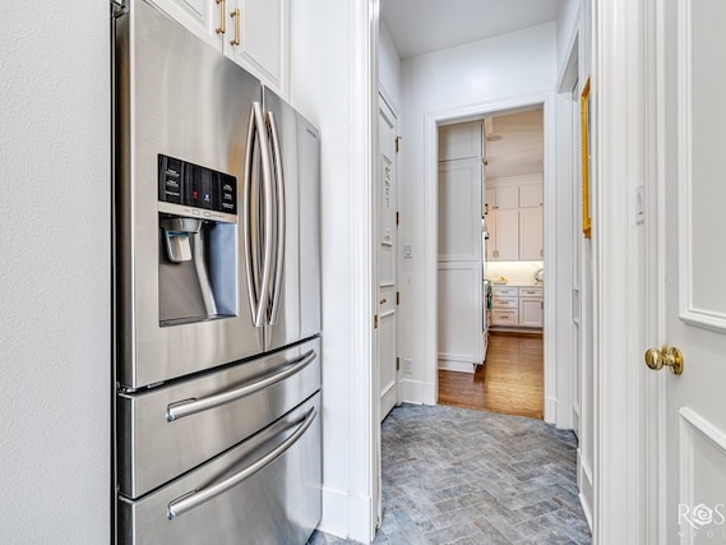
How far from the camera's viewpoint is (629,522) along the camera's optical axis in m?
1.09

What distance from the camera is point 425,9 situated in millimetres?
2485

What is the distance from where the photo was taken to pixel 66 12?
2.26 feet

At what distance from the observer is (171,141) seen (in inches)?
33.0

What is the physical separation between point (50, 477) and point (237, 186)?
2.60ft

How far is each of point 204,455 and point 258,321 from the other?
0.39 metres

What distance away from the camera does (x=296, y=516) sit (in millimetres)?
1295

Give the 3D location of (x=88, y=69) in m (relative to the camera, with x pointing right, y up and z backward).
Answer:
(-0.58, 0.43, -0.72)

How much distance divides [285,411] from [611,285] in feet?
3.82

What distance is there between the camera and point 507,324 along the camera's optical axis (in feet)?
21.9

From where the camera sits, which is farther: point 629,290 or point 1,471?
point 629,290

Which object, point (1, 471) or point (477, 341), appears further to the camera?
point (477, 341)

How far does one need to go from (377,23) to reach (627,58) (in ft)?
3.30

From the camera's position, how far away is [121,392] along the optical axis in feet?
2.52

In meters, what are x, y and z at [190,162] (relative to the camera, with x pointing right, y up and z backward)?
(-0.45, 0.28, -0.89)

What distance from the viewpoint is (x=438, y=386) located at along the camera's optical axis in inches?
130

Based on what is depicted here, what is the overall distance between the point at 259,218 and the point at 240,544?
38.9 inches

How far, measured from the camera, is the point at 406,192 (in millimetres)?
3016

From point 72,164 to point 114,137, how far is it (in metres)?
0.12

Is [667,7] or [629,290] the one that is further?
[629,290]

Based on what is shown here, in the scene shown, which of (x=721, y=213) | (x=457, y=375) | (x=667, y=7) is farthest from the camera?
(x=457, y=375)

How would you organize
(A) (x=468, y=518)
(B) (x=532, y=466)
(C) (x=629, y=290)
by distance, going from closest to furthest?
(C) (x=629, y=290), (A) (x=468, y=518), (B) (x=532, y=466)

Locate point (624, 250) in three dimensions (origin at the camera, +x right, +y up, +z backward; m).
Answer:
(0.81, 0.07, -1.10)
